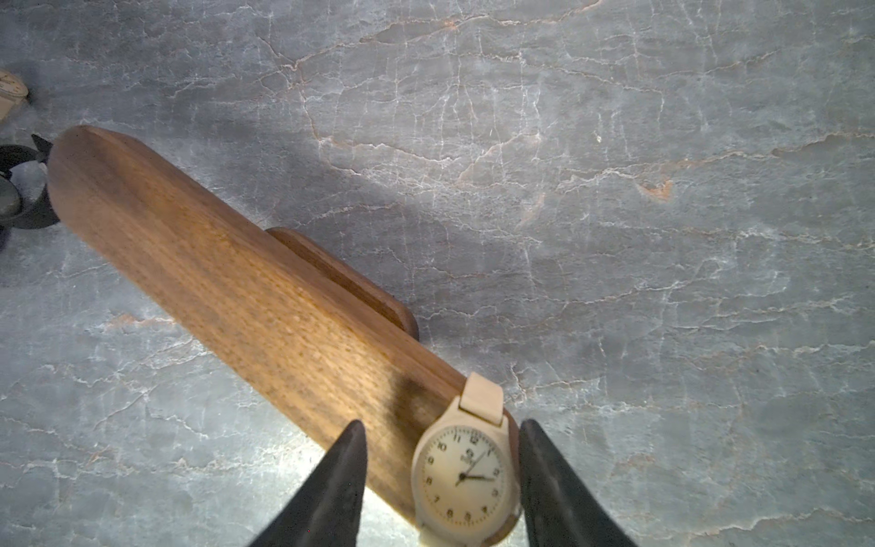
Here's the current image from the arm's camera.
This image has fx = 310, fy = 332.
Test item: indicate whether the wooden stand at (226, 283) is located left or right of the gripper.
left

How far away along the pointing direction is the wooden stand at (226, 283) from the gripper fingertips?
about 4.2 cm

